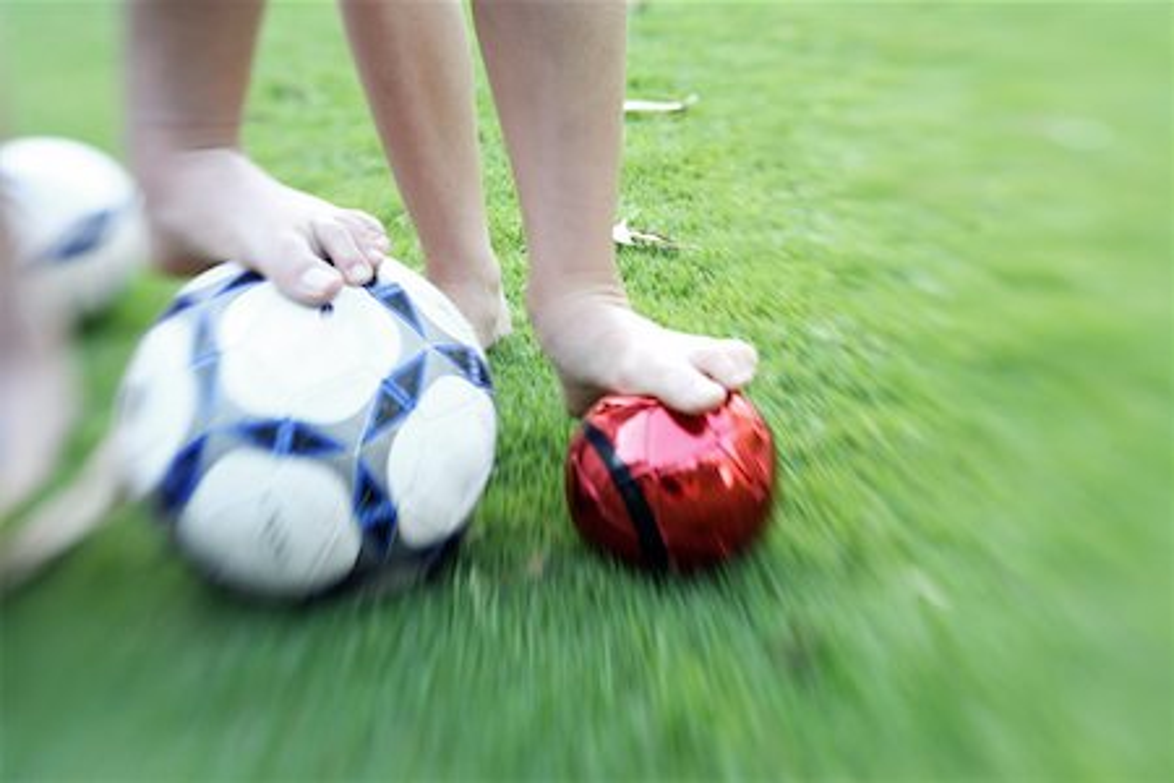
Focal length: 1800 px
distance from camera to the red ball at x=671, y=481?
=> Roughly 105.6 cm.
Report the depth value at the white soccer ball at x=309, y=431.
=> Roughly 102.5 cm.
Looking at this photo, is pixel x=147, y=40 or pixel x=763, y=306 farther from where the picture was taken?
=> Pixel x=763, y=306.
Quick one: depth of pixel x=105, y=364?
=> Roughly 138.7 cm.
At what distance from the camera does pixel x=598, y=531 appear?
=> Roughly 107.9 cm.
